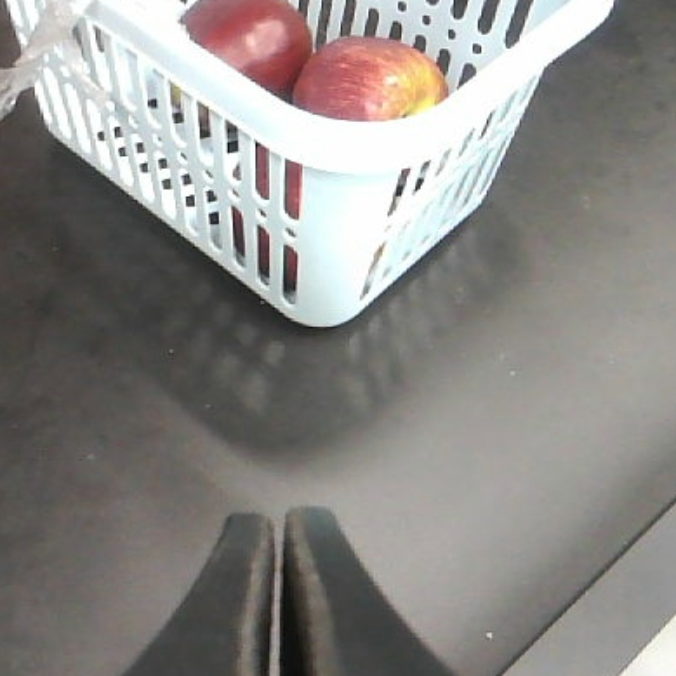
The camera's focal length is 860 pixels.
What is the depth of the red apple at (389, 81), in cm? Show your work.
True span ≈ 7.3 cm
Edges: (301, 74), (445, 86)
Apparent span = √((445 - 301)² + (86 - 74)²) = 144 px
Distance = focal length × true span / apparent span = 860 × 7.3 / 144 = 43.6 cm
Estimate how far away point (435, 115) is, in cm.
30.5
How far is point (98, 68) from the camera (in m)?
0.378
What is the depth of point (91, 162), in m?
0.469
